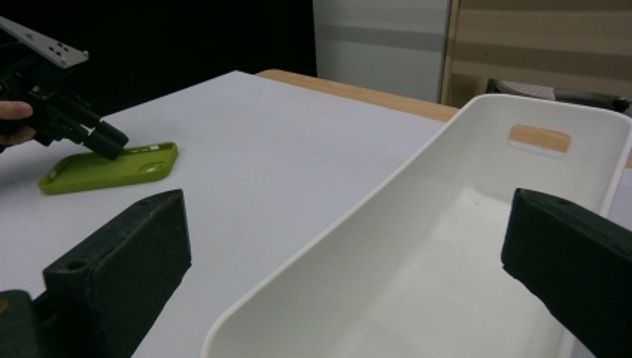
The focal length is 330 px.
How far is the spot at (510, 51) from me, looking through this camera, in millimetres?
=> 1258 millimetres.
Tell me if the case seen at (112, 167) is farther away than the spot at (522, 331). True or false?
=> True.
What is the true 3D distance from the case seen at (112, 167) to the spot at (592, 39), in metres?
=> 1.438 metres.
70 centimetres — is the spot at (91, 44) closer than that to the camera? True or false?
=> False.
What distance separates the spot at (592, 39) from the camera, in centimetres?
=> 108.1 centimetres.
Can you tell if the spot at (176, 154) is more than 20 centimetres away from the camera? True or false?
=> True.
